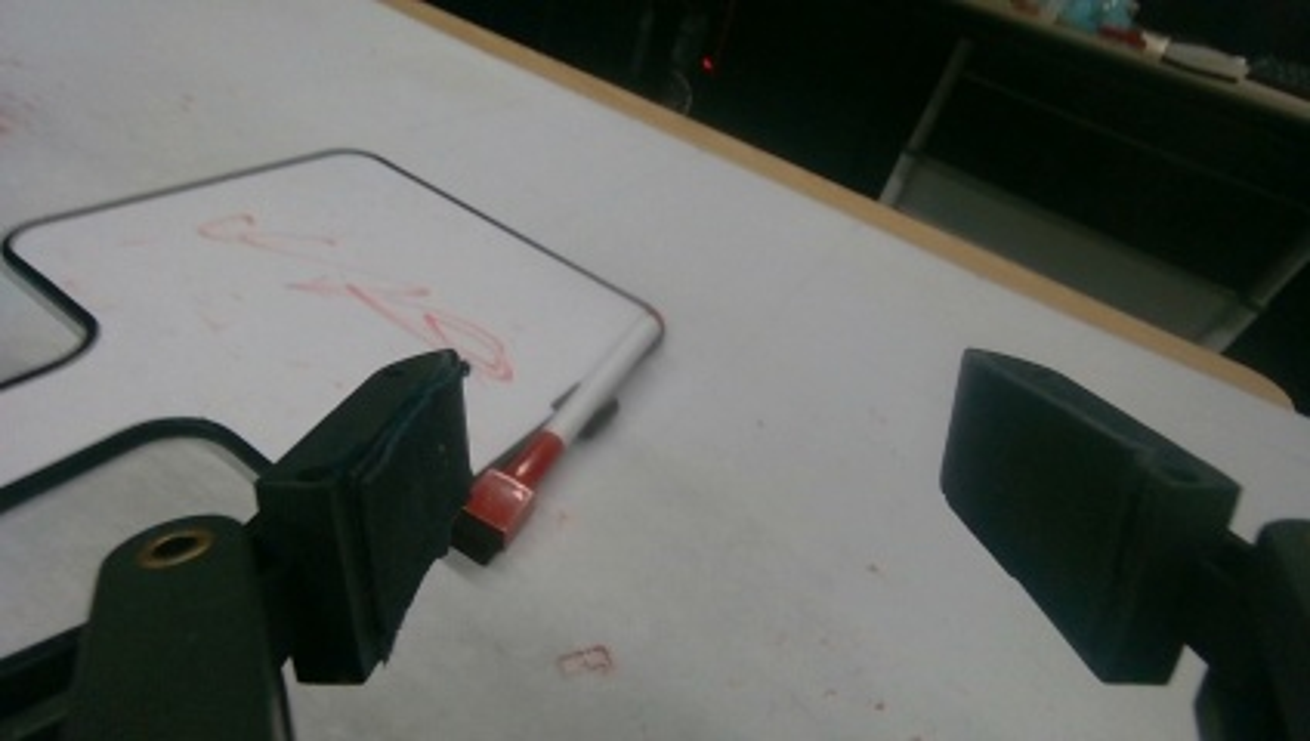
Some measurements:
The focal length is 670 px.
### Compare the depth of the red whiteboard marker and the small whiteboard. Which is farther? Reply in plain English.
Out of the red whiteboard marker and the small whiteboard, the one further from the camera is the small whiteboard.

